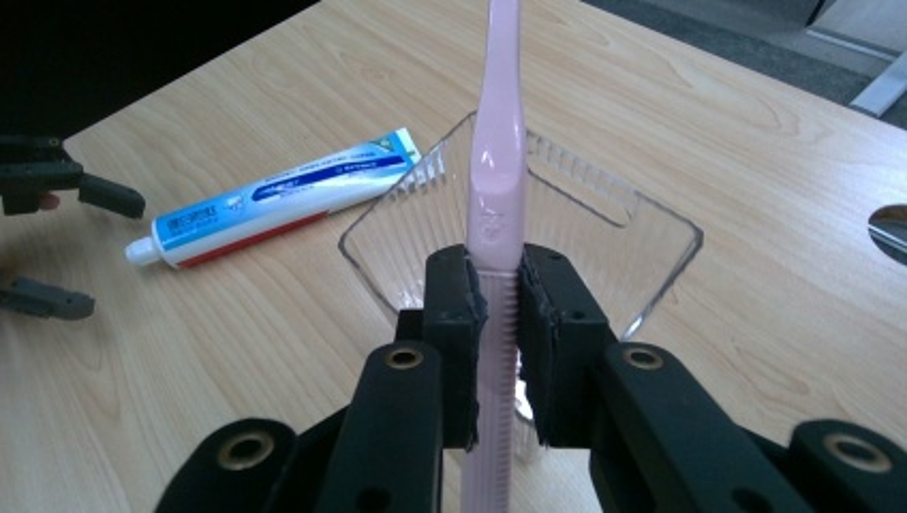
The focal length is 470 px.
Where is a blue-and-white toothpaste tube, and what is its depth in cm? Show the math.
Pixel: (287, 199)
Edge pixels: (129, 258), (419, 152)
Apparent span = √((419 − 129)² + (258 − 152)²) = 309 px
Real span ≈ 20.9 cm
Distance from the camera = focal length × real span / apparent span = 470 × 20.9 / 309 = 31.8 cm
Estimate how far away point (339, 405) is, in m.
0.262
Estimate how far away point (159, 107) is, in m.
0.439
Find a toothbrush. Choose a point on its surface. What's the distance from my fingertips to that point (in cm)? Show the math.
Where the fingertips would meet: pixel (489, 283), depth ≈ 11.2 cm
Toothbrush: pixel (495, 208), depth ≈ 9.7 cm
Forward = object depth − fingertip depth = 9.7 − 11.2 = -1.5 cm
Right of the fingertips ≈ 0.0 cm
Down from the fingertips ≈ -1.6 cm
Straight-line distance = √(forward² + right² + down²) = √((-1.5)² + 0.0² + (-1.6)²) = 2.2 cm
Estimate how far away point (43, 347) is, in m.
0.308
